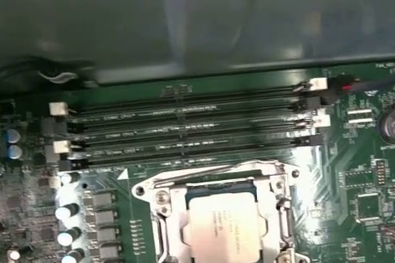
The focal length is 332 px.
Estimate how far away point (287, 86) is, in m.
0.196
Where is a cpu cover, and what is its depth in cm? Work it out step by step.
Pixel: (172, 222)
Edges: (153, 237), (292, 219)
Apparent span = √((292 − 153)² + (237 − 219)²) = 140 px
Actual span ≈ 8.4 cm
Depth = focal length × actual span / apparent span = 332 × 8.4 / 140 = 19.9 cm
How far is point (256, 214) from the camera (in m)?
0.195
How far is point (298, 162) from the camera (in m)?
0.202
